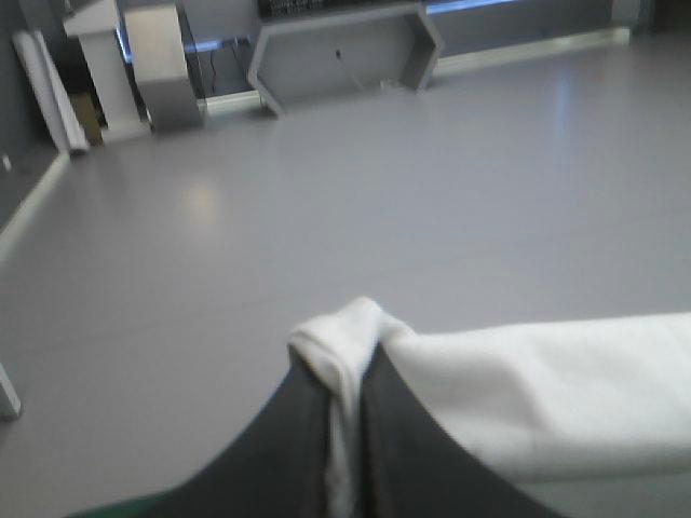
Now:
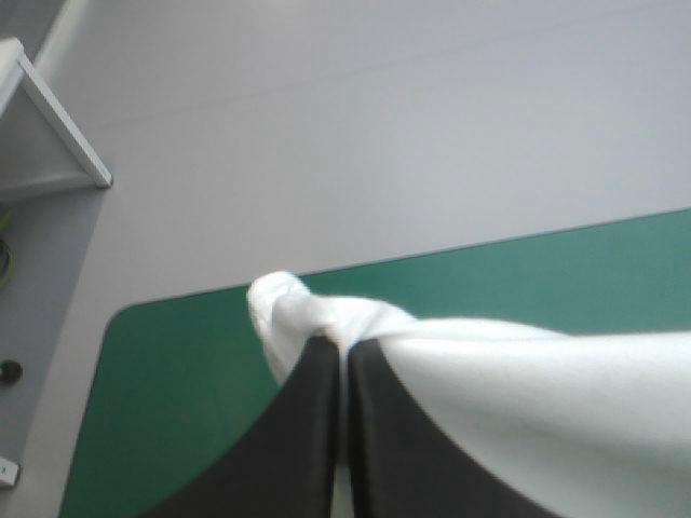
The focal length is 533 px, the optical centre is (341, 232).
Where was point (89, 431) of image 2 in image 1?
out of view
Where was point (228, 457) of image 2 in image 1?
on the gripper
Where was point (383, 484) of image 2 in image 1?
on the gripper
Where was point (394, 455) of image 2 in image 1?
on the gripper
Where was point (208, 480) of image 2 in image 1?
on the gripper
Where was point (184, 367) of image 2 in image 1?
out of view
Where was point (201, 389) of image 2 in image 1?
out of view
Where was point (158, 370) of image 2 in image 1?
out of view
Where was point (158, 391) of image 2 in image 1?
out of view
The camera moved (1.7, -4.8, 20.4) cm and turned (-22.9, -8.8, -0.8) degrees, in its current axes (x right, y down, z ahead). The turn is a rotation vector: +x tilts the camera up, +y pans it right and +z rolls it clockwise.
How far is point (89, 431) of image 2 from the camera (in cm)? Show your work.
Same point in image 1: out of view, so can't triangulate
Depth by eye ~ 58.0 cm
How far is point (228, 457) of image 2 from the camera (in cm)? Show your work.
Same point in image 1: it moves with the camera, so can't triangulate
Depth by eye ~ 7.1 cm
